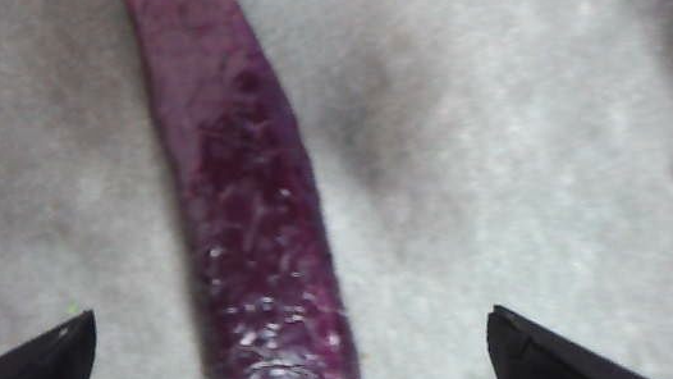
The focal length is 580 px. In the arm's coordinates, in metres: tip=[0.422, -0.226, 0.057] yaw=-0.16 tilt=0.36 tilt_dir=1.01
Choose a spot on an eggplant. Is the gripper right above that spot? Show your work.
Eggplant: pixel (259, 275)
Spot straight below the gripper: (287, 318)
Offset right in the picture ≈ -0.007 m
Offset up in the picture ≈ 0.011 m
Picture right, in the arm's axes = (cos(yaw), sin(yaw)) = (cos(-0.16), sin(-0.16)) = (0.987, -0.159)
Picture up, in the arm's axes = (-sin(yaw), cos(yaw)) = (0.159, 0.987)
Move = offset right × picture right + offset up × picture up = -0.007 × (0.987, -0.159) + 0.011 × (0.159, 0.987) = (-0.005, 0.012) m
Target = tip + move = (0.422, -0.226) + (-0.005, 0.012) = (0.417, -0.214) m
Length of the move = √((-0.005)² + 0.012²) = 0.013 m
Lined up (within 0.02 m)? 0.013 < 0.02, so yes
